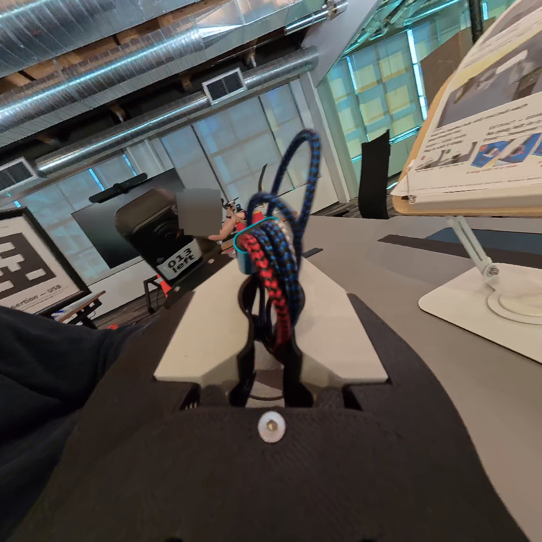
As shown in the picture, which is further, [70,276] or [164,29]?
[164,29]

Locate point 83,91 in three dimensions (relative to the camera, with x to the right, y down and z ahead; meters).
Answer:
(-2.119, -2.029, 2.572)

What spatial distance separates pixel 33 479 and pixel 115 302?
5.514 m

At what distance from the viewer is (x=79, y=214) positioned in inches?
132.36

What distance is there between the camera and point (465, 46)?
2554 millimetres

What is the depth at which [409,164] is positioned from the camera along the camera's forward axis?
384 mm

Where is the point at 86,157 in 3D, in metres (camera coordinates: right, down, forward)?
(-3.125, -1.926, 3.846)

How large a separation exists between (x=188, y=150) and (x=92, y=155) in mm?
1689

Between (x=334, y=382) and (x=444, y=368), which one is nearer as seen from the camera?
(x=334, y=382)

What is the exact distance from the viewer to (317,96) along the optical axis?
4.566 metres

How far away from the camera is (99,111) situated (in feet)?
12.305

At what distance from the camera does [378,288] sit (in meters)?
0.486

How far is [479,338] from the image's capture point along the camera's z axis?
292 mm

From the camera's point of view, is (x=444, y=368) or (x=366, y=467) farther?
(x=444, y=368)

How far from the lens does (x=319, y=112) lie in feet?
15.266

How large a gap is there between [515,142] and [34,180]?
5.518 m

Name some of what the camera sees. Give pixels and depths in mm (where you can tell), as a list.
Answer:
- cables (278, 264)
- teal band (243, 252)
- dark sleeve (44, 381): 309 mm
- printed sheet (483, 141): 270 mm

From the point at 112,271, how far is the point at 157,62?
3.772 m
